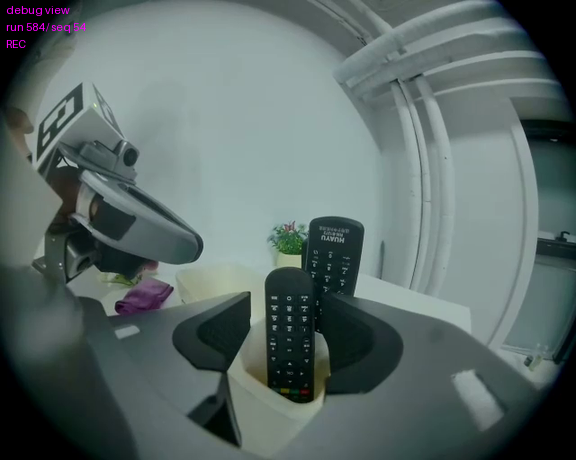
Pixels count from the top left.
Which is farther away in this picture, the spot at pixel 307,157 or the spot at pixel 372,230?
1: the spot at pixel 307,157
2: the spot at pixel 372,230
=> 2
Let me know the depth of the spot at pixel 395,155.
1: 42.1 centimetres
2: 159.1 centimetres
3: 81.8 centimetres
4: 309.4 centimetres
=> 3
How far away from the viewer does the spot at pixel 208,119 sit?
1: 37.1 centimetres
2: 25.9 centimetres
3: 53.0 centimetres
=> 1
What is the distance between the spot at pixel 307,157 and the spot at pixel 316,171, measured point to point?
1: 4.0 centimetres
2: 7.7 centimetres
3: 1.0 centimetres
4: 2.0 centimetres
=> 2
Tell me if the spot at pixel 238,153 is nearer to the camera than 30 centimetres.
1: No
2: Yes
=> 1
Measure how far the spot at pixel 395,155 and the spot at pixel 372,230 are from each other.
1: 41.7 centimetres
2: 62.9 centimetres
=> 2
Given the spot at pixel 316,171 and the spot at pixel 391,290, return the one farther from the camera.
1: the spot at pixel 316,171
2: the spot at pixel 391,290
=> 1
